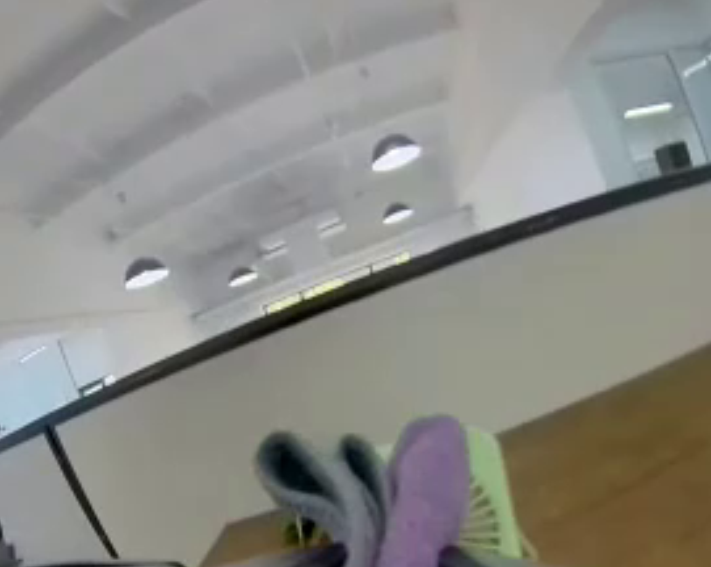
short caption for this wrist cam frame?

Soft fabric items by a desk divider, tilted view

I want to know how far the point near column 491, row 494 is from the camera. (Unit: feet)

0.7 feet

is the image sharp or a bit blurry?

a bit blurry

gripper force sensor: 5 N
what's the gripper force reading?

5 N

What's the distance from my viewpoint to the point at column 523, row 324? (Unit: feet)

1.7 feet

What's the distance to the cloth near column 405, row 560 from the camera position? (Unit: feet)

0.3 feet

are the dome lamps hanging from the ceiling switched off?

no, they're lit

